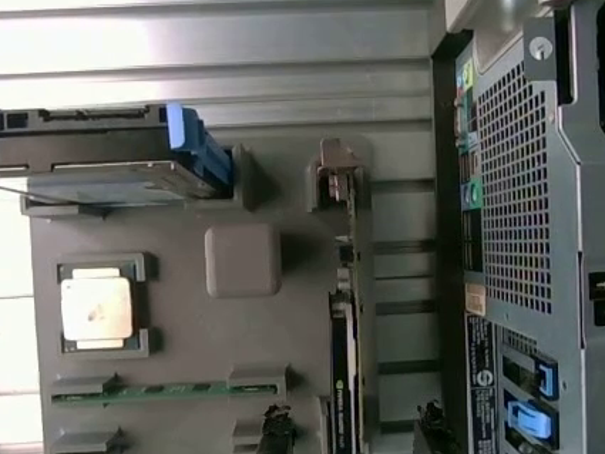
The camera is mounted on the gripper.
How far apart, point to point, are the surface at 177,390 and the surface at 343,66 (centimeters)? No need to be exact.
23 cm
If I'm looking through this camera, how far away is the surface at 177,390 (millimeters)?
346 mm
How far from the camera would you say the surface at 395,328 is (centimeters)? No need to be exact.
36 cm
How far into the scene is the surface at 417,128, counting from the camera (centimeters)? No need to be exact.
37 cm
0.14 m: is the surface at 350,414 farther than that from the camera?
yes
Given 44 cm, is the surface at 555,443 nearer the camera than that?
yes
